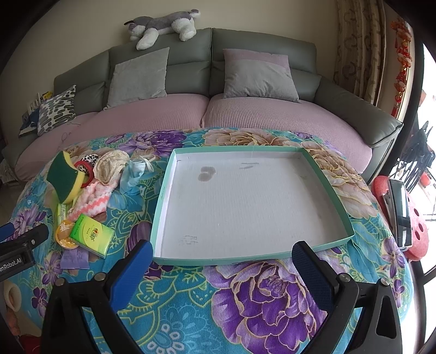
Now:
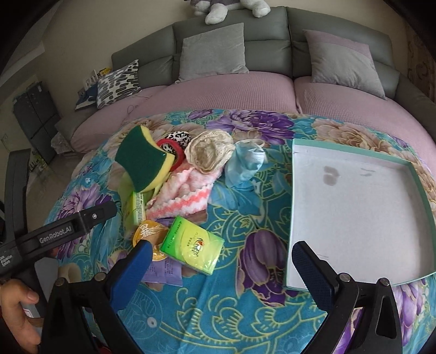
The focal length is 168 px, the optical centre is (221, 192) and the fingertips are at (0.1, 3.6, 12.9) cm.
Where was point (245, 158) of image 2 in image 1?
[132, 169]
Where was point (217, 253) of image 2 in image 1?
[108, 239]
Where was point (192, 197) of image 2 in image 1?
[94, 202]
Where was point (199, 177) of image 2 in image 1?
[101, 188]
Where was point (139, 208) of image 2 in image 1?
[62, 215]
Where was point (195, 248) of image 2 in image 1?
[92, 235]
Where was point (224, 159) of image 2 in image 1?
[116, 172]
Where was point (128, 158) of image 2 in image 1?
[54, 177]
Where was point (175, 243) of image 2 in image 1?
[78, 231]
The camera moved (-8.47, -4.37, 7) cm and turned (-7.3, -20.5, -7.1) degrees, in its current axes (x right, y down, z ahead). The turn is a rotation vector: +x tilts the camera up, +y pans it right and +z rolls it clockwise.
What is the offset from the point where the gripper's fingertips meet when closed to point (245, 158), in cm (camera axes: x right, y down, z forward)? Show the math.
Same point in image 1: (132, 169)
Lens distortion: too large to triangulate
Estimated depth: about 23.9 cm
Right of the camera: about 3.5 cm
Down from the camera: about -5.0 cm
From the fingertips = (right, down, depth) - fingertips = (3.5, -5.0, 23.9) - (0.1, 3.6, 12.9) = (3.4, -8.6, 11.0) cm
Between the fingers? no
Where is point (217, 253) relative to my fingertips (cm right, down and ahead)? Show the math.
Same point in image 1: (108, 239)
Lens distortion: too large to triangulate
Estimated depth: about 17.8 cm
Right of the camera: about -0.4 cm
Down from the camera: about 6.7 cm
From the fingertips = (right, down, depth) - fingertips = (-0.4, 6.7, 17.8) - (0.1, 3.6, 12.9) = (-0.5, 3.1, 4.9) cm
Between the fingers? no
